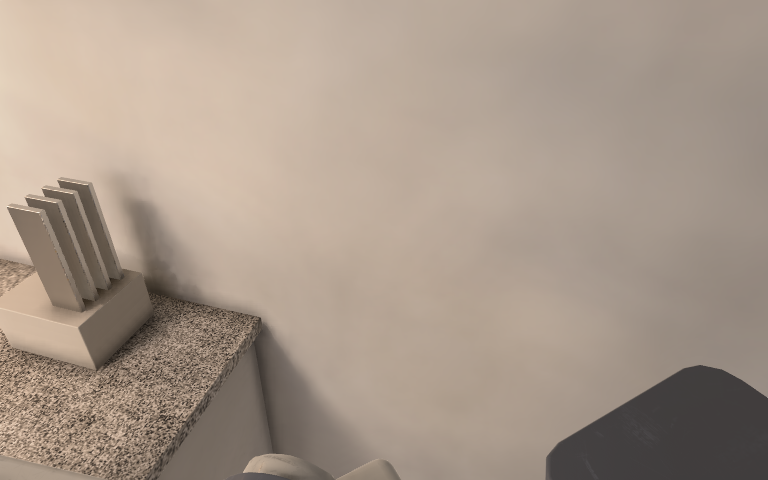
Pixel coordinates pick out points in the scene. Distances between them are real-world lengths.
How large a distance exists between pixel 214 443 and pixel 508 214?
2.212 feet

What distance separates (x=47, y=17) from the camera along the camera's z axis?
71.0 cm

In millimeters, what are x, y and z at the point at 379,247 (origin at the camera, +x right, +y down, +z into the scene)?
(-7, 12, 770)

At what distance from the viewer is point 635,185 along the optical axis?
60.9 centimetres

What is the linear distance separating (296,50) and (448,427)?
0.741m

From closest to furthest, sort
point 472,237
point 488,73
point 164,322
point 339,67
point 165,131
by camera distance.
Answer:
1. point 488,73
2. point 339,67
3. point 472,237
4. point 165,131
5. point 164,322

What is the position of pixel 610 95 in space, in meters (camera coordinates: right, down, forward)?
(0.262, -0.167, 0.562)

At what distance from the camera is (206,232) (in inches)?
33.70

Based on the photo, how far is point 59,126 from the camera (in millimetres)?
817

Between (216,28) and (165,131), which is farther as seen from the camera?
(165,131)

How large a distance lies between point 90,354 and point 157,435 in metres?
0.194

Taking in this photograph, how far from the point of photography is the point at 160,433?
72.5 cm

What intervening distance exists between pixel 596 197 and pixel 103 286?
80.0cm

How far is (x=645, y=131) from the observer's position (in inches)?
22.52

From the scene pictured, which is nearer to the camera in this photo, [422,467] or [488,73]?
[488,73]

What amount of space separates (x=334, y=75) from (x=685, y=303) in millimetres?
575

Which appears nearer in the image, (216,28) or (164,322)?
(216,28)

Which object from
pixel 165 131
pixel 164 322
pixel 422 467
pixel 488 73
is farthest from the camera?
pixel 422 467

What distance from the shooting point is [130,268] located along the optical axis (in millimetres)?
967

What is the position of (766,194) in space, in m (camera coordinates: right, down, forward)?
(0.452, -0.054, 0.573)

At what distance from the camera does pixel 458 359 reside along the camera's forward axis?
2.803 ft

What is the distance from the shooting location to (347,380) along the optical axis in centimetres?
96.9

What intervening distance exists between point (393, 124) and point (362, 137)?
0.164 feet
